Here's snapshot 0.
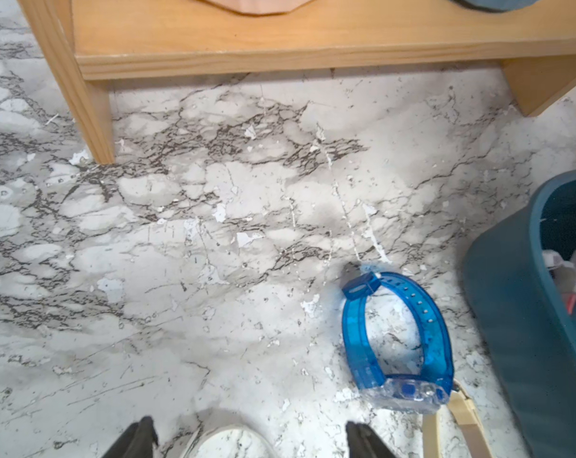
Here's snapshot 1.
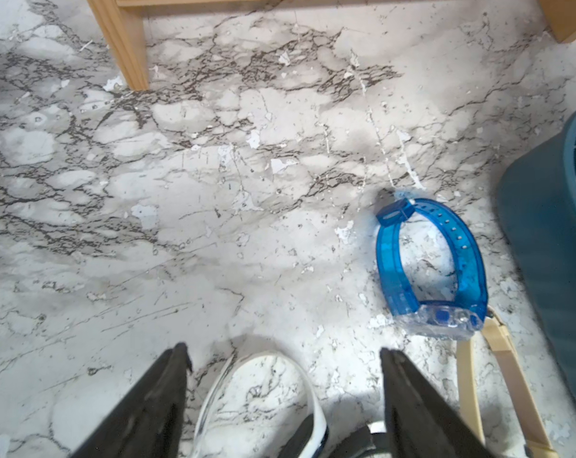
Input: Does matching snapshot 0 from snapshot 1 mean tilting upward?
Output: yes
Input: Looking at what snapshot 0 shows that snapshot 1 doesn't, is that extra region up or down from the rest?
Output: up
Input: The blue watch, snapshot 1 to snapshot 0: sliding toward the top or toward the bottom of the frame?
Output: toward the bottom
